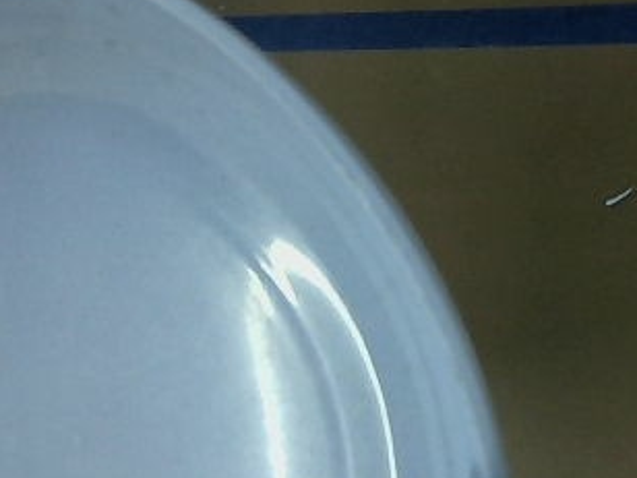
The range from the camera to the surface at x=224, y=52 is 176 mm.
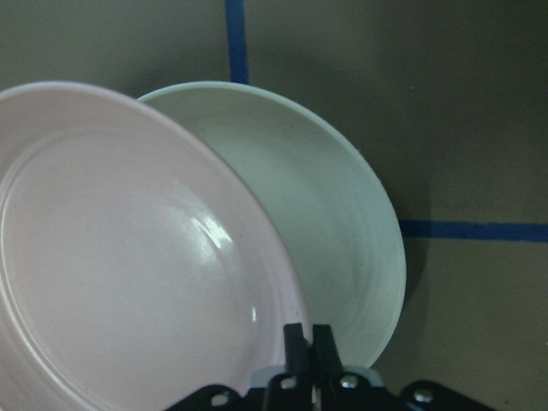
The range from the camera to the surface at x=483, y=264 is 214 mm.
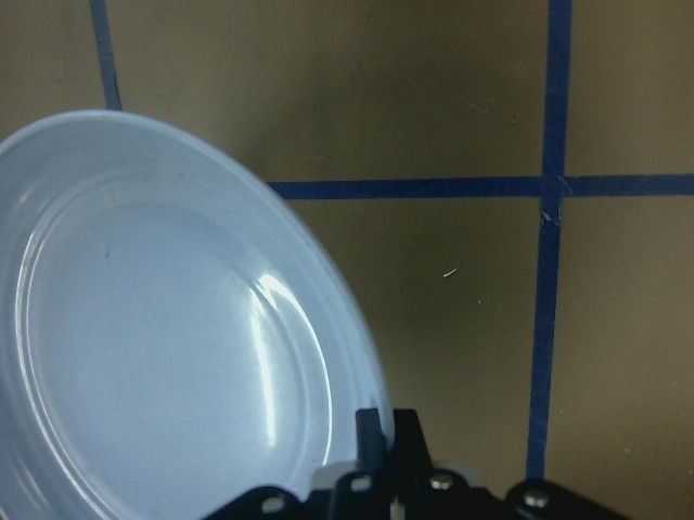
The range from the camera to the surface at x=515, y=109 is 239 mm.
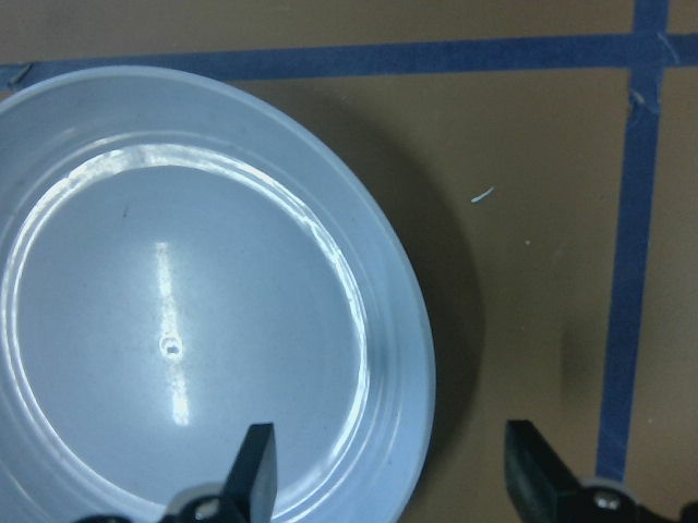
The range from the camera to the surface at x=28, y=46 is 189 mm.
